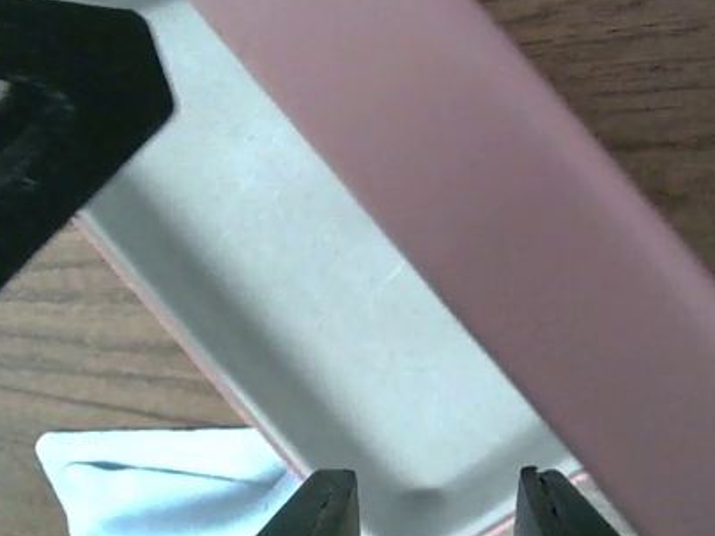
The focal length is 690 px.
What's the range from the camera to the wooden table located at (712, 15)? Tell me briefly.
The distance between the lens and the wooden table located at (712, 15) is 100 millimetres.
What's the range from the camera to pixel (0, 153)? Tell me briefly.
The distance between the lens and pixel (0, 153) is 85 millimetres.
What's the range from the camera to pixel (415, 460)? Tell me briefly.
The distance between the lens and pixel (415, 460) is 155 millimetres.
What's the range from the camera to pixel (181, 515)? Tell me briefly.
The distance between the lens and pixel (181, 515) is 203 millimetres.
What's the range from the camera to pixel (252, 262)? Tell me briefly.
The distance between the lens and pixel (252, 262) is 163 millimetres.
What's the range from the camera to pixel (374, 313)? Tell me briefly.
The distance between the lens and pixel (374, 313) is 151 millimetres.
